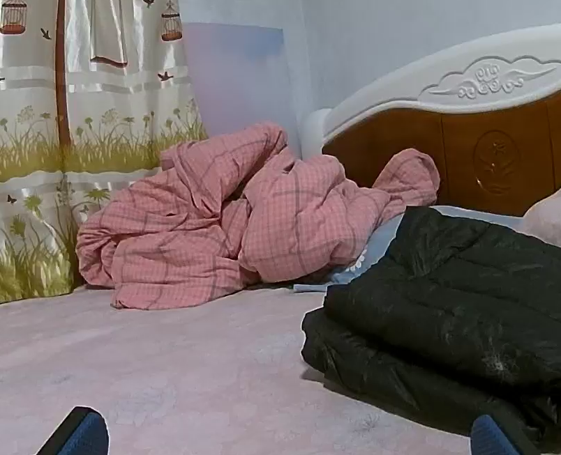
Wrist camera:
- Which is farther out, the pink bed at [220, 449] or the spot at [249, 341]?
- the spot at [249, 341]
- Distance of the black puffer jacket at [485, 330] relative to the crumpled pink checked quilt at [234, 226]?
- approx. 683 mm
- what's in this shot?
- A bed with a pale pink sheet, a bunched-up checked quilt and a folded black padded item, with a carved headboard and a patterned curtain behind.
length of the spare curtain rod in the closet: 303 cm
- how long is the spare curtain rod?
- The spare curtain rod is 303 cm long.
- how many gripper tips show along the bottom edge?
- Two gripper tips show along the bottom edge.
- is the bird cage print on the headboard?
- No, the bird cage print is on the curtain.
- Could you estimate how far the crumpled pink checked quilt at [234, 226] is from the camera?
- approx. 913 mm
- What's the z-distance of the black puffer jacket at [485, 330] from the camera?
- approx. 282 mm
